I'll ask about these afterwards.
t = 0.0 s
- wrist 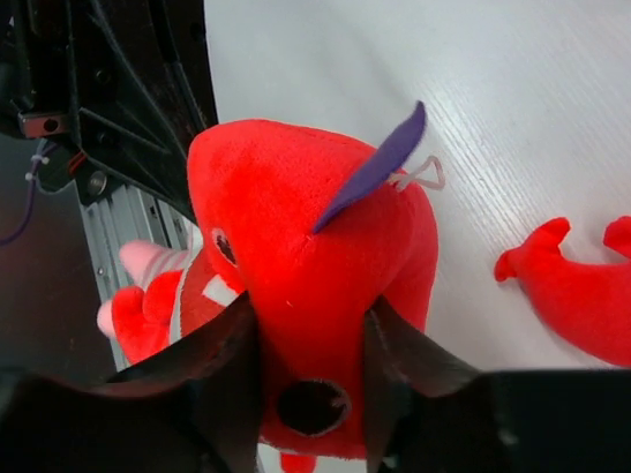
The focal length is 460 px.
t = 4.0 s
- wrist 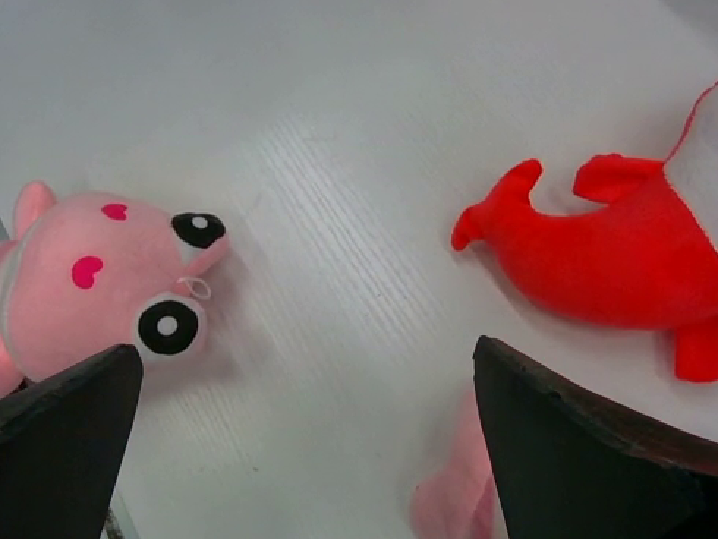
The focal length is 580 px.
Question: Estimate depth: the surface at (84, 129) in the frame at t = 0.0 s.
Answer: It's 20.0 centimeters away.

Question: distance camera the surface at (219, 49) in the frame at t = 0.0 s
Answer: Close to 50.4 centimeters.

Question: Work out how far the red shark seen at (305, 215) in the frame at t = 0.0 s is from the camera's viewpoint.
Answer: I'd say 11.5 centimeters.

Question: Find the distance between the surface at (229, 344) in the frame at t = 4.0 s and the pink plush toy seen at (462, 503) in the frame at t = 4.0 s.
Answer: 16.4 centimeters or so.

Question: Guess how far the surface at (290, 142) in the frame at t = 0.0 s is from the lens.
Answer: 12.7 centimeters, roughly.

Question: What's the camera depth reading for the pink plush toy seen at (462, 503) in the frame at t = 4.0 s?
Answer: It's roughly 25.4 centimeters from the lens.

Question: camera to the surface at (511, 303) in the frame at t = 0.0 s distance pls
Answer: Close to 32.3 centimeters.

